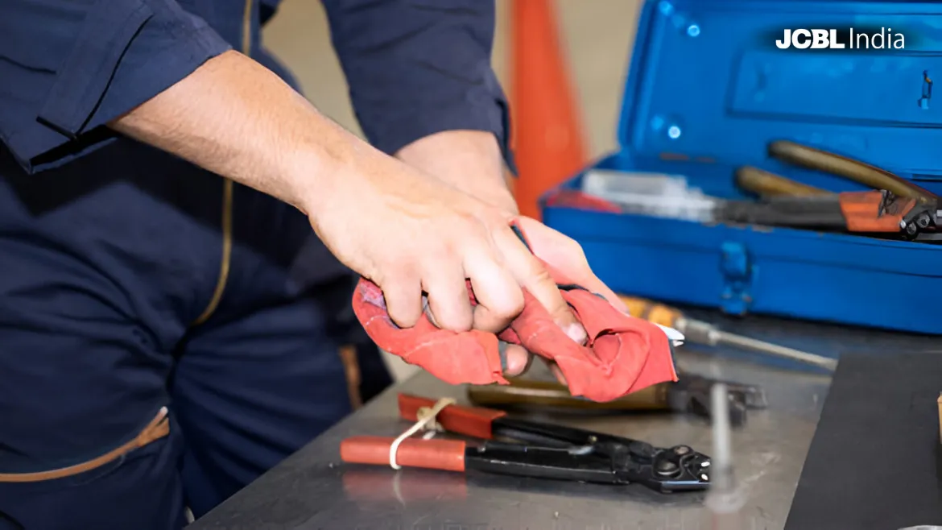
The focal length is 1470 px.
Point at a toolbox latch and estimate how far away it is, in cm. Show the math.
Location: (736, 278)
Opposite edges: (735, 242), (737, 314)
Span in pixels = √((737 − 735)² + (314 − 242)²) = 72 px
Real span ≈ 5.5 cm
Depth = focal length × real span / span in pixels = 1470 × 5.5 / 72 = 112.3 cm
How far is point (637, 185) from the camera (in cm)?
121.3
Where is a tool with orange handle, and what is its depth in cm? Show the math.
Location: (532, 451)
Opposite edges: (345, 440), (708, 468)
Span in pixels = √((708 − 345)² + (468 − 440)²) = 364 px
Real span ≈ 23.5 cm
Depth = focal length × real span / span in pixels = 1470 × 23.5 / 364 = 94.9 cm
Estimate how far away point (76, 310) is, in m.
1.071
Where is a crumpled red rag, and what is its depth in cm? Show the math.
Location: (537, 331)
Opposite edges: (365, 329), (672, 357)
Span in pixels = √((672 − 365)² + (357 − 329)²) = 308 px
Real span ≈ 19.1 cm
Depth = focal length × real span / span in pixels = 1470 × 19.1 / 308 = 91.2 cm
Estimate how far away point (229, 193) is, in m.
1.135
